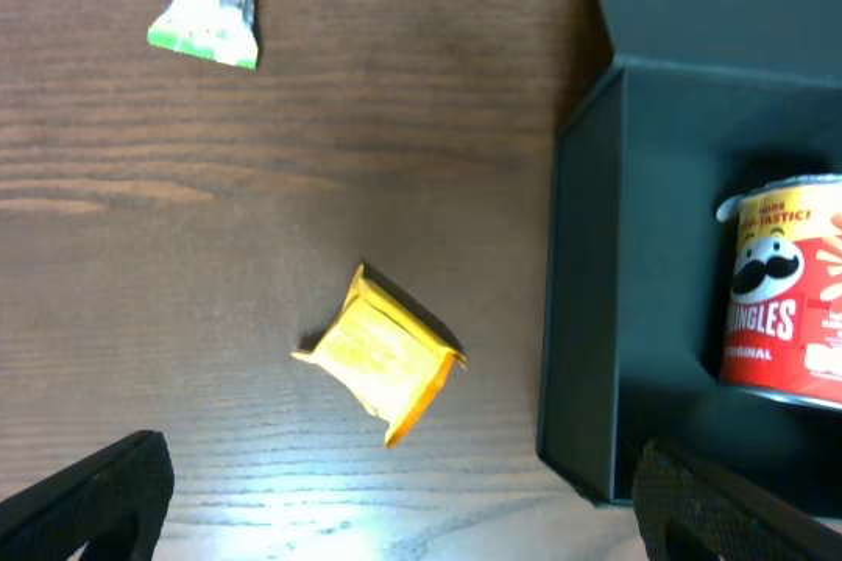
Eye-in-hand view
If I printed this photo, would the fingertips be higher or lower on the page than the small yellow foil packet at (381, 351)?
lower
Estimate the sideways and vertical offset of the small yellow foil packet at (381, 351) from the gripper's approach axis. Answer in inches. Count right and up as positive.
[-0.3, -2.7]
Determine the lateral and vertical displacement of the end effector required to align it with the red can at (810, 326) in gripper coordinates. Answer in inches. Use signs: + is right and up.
[+7.2, -1.7]
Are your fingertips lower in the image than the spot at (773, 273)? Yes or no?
yes
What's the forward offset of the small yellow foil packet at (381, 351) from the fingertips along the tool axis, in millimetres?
139
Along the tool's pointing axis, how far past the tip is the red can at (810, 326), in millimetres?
121
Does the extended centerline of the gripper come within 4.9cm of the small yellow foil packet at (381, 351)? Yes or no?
no
